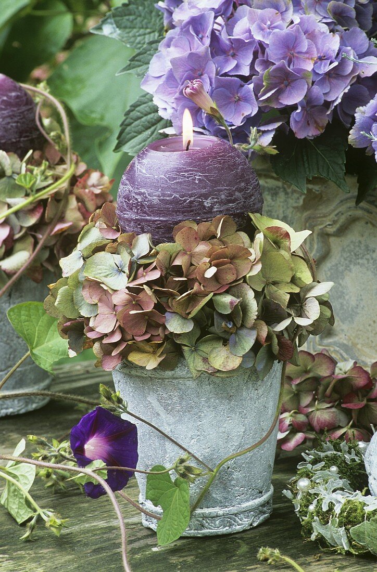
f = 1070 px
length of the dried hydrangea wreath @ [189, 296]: 18.1 centimeters.
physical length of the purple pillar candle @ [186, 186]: 9.3 centimeters.
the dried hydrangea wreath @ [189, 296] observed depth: 68.1 centimeters.
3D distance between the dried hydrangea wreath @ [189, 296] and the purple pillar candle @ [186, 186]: 7.3 centimeters.
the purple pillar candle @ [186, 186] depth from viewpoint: 69.8 centimeters.
